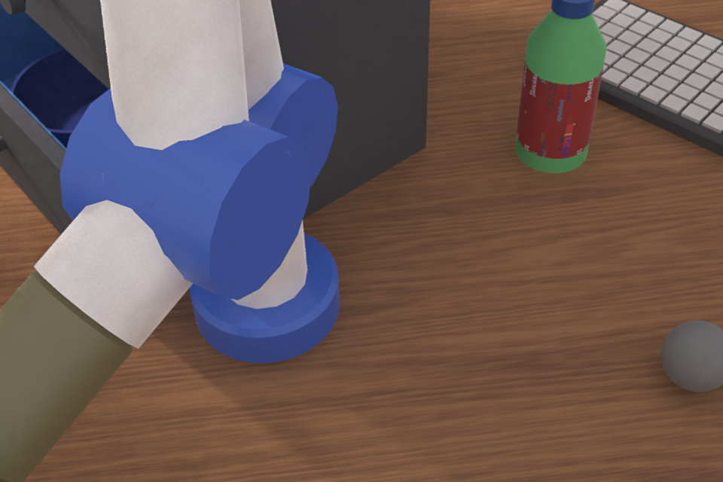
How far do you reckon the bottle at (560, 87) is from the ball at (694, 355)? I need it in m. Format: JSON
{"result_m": 0.224}

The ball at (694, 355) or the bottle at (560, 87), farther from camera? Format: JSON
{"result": "bottle"}

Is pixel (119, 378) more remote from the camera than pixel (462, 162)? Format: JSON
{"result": false}

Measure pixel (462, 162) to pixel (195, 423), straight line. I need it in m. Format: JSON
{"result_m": 0.307}

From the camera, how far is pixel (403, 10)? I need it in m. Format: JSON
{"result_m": 0.699}

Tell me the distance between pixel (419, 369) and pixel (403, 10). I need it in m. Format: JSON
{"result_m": 0.251}

